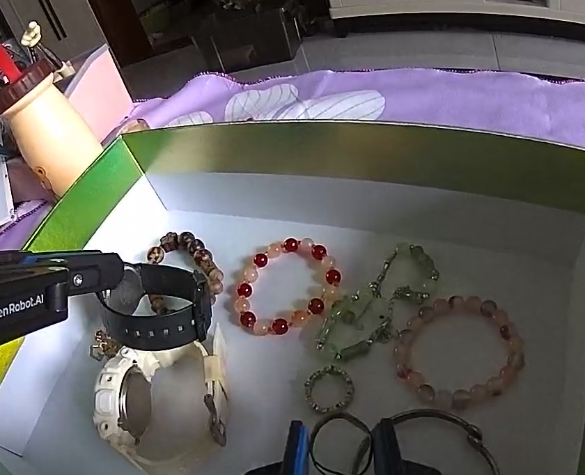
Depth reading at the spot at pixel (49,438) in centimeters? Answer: 20 centimeters
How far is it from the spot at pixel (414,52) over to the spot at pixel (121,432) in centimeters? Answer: 155 centimeters
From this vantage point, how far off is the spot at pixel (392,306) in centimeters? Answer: 20 centimeters
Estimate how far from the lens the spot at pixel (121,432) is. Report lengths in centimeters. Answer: 16 centimeters
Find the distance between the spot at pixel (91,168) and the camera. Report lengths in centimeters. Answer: 25 centimeters
